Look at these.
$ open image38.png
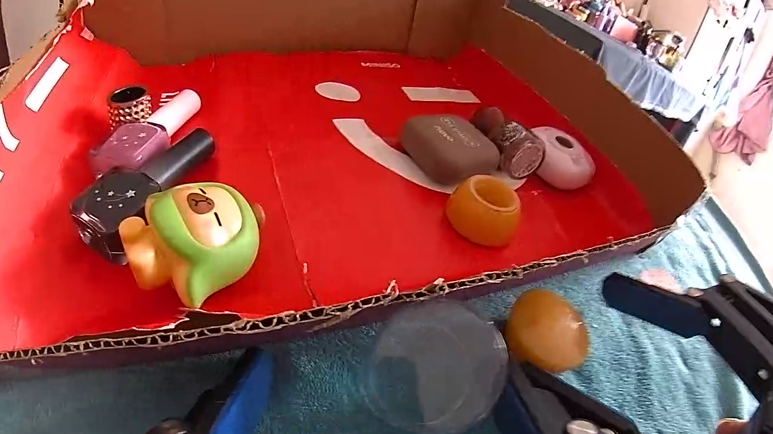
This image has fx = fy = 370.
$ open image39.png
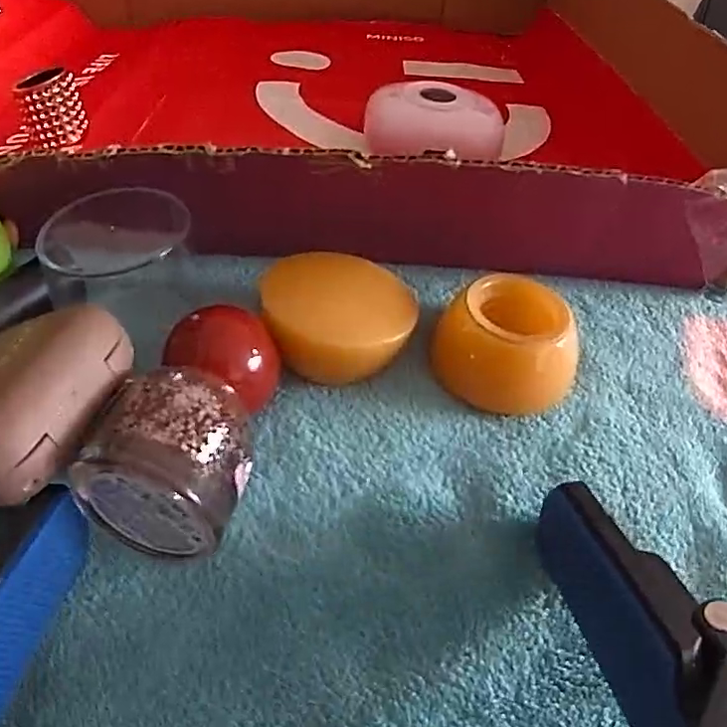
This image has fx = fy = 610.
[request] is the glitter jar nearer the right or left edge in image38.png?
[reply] right
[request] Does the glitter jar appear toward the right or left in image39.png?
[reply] left
